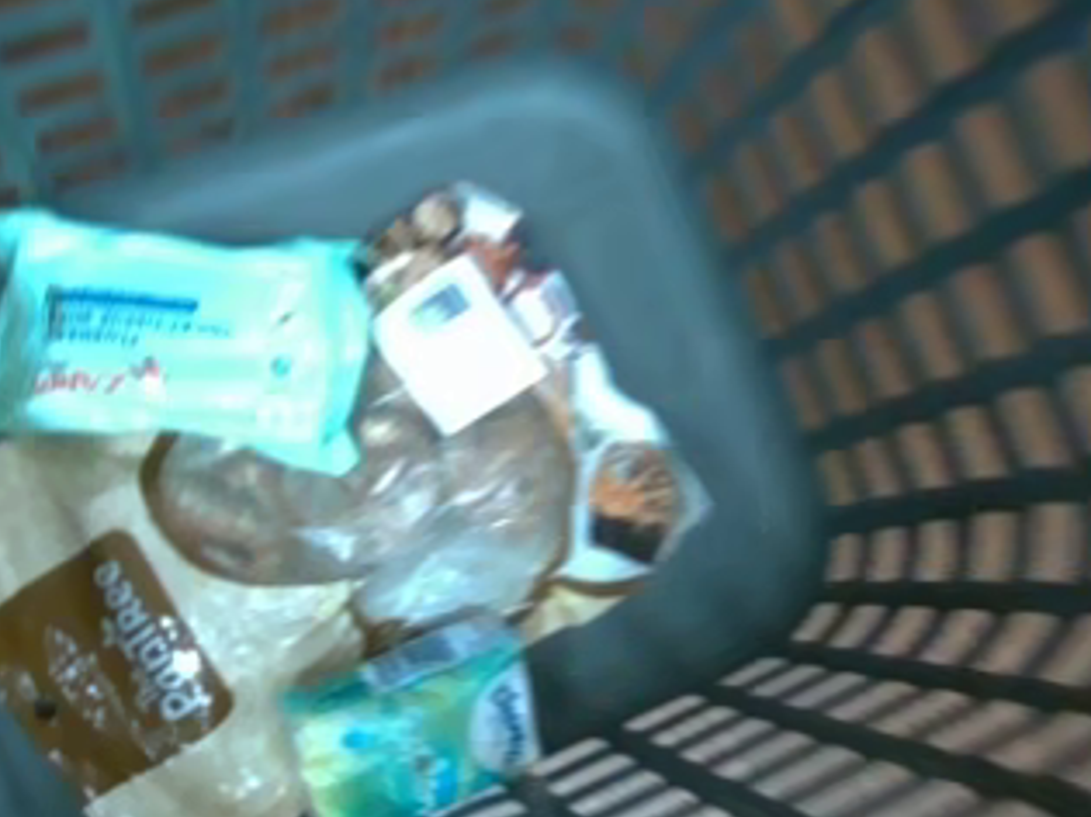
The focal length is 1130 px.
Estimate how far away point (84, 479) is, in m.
0.36
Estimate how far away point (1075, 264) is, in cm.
26.8
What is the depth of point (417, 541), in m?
0.37
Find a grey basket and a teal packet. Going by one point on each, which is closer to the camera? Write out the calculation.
Grey basket: at (1002, 188), depth ≈ 27.9 cm
Teal packet: at (164, 334), depth ≈ 34.6 cm
Comparison: 27.9 < 34.6
Closer: grey basket
